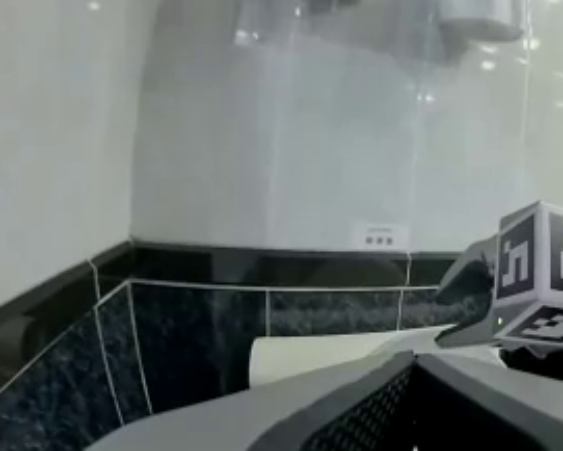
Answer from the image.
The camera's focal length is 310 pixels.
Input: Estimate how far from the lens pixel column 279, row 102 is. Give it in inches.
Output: 19.1in.
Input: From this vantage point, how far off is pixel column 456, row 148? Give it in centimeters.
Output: 48.0cm.
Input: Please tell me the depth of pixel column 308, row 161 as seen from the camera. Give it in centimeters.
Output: 49.8cm.
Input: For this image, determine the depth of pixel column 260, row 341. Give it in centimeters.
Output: 50.7cm.
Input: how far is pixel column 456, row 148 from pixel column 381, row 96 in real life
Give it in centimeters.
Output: 16.5cm.
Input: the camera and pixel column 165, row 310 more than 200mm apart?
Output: Yes.
